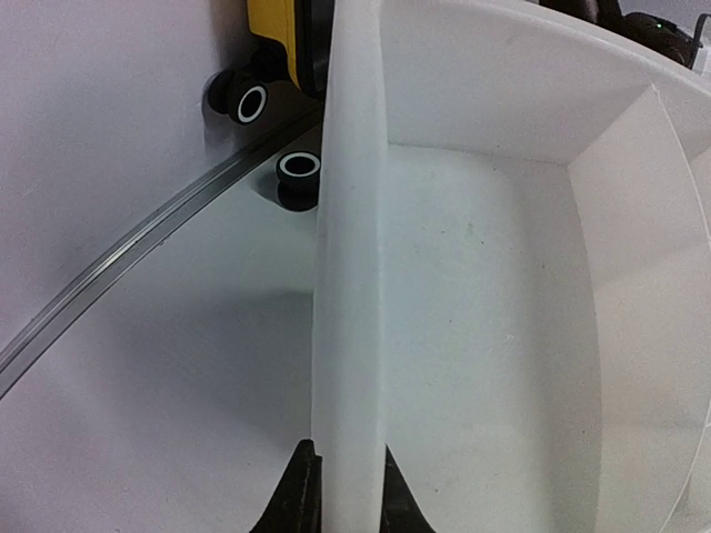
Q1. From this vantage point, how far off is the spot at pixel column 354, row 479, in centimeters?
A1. 6.6 cm.

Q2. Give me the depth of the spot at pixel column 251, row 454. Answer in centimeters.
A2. 28.3 cm.

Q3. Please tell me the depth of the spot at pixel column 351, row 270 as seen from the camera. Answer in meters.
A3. 0.081 m.

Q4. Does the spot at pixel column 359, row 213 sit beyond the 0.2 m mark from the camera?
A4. No.

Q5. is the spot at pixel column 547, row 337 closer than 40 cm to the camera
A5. Yes.

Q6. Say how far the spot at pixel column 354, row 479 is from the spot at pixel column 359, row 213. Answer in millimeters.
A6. 56 mm.

